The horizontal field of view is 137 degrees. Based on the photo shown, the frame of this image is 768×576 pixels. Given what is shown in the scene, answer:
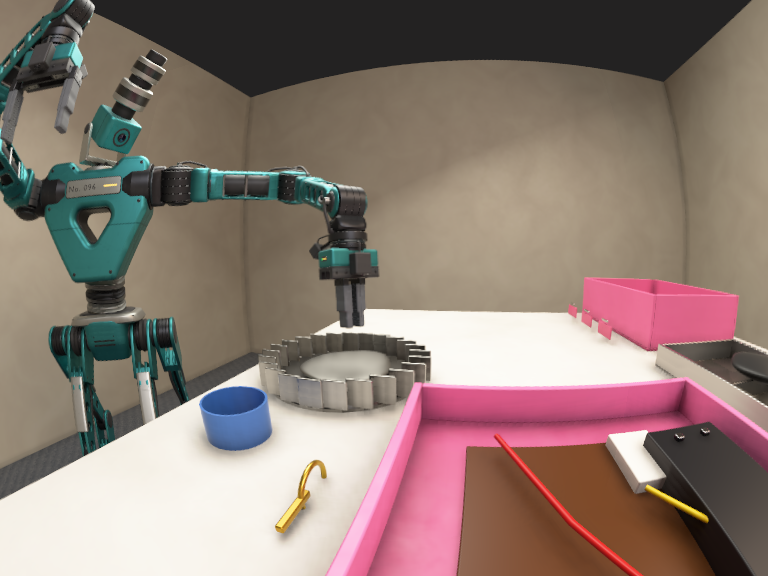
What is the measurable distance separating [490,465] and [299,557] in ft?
0.64

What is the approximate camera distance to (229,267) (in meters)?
2.67

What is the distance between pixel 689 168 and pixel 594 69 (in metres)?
1.17

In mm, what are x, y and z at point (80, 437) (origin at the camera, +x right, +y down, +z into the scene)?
(-742, 366, 470)

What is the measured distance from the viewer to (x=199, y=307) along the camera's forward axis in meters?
2.30

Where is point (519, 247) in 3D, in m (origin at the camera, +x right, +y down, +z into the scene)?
(1.023, -0.306, 2.263)

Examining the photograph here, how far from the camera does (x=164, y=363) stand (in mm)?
724

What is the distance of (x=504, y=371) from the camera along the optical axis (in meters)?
0.57

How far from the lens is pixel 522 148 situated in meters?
2.16

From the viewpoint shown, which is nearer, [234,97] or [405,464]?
[405,464]

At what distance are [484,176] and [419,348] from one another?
2.05 meters

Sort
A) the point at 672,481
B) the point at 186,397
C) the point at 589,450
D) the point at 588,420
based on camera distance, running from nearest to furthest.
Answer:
1. the point at 672,481
2. the point at 589,450
3. the point at 588,420
4. the point at 186,397

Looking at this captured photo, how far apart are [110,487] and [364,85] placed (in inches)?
116.28

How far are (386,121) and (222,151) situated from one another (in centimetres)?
146.8

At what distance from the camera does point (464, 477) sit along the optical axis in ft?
0.86

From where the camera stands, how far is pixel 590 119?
1.98 m

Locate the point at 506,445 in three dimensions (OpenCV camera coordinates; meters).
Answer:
(0.118, 0.152, 0.269)

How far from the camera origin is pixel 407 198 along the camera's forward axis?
2432 mm

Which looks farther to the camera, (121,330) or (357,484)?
(121,330)

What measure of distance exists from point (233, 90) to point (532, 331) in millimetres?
3152

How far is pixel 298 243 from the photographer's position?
2703mm

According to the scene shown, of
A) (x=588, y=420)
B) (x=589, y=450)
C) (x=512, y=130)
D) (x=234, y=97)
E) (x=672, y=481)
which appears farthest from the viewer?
(x=234, y=97)

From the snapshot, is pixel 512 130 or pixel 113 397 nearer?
pixel 113 397
